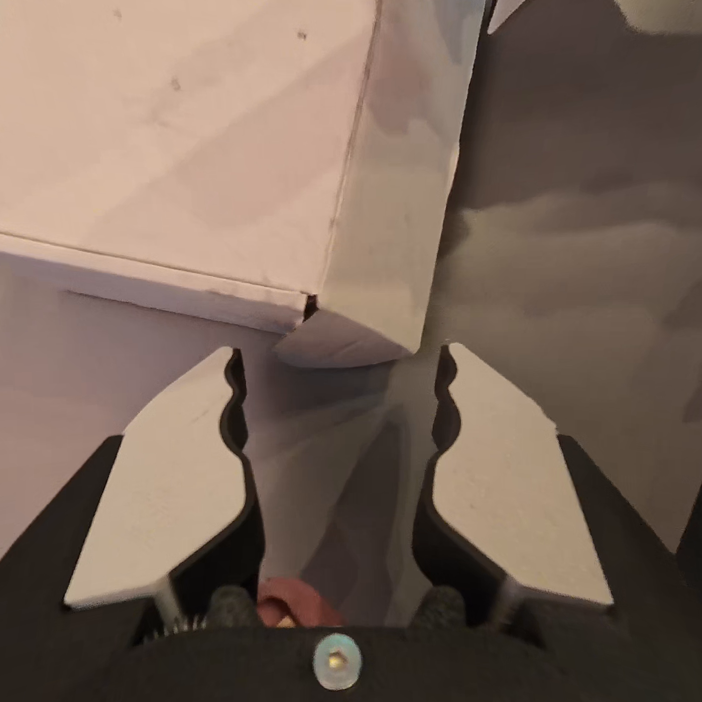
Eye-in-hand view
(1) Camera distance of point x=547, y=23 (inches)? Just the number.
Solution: 7.6
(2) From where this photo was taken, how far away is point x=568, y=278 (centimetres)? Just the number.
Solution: 17.9
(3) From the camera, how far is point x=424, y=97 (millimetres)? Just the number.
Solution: 145
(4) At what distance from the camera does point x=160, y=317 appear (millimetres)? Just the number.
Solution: 162
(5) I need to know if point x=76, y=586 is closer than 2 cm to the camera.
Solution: no
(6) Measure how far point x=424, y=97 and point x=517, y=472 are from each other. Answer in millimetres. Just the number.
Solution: 128
